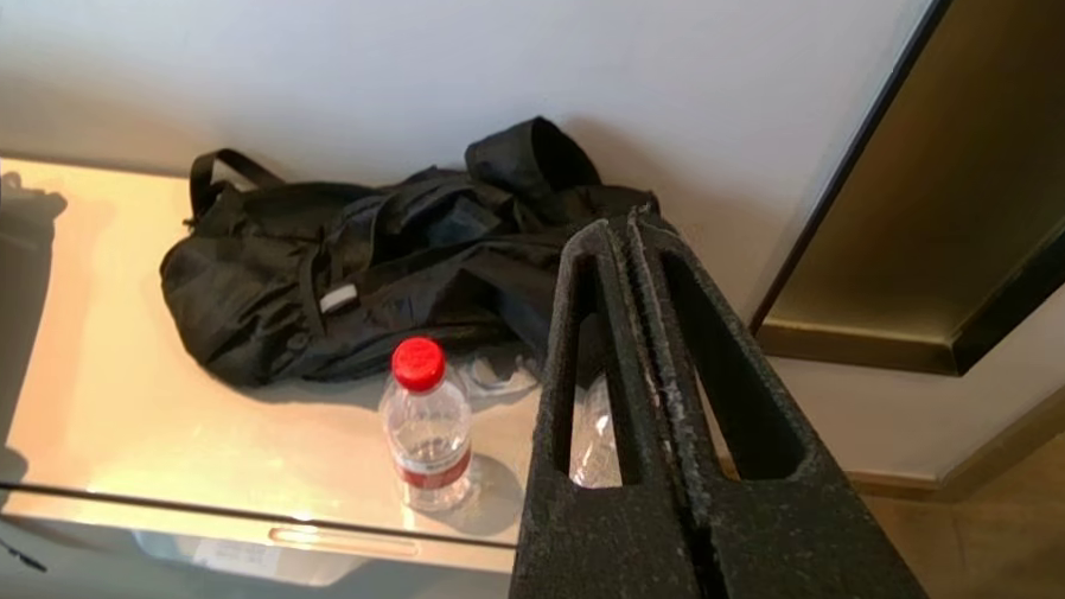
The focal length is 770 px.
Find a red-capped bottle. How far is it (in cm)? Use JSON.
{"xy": [426, 422], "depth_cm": 49.4}
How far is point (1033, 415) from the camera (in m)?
1.162
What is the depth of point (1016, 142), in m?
0.694
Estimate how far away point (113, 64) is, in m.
0.692
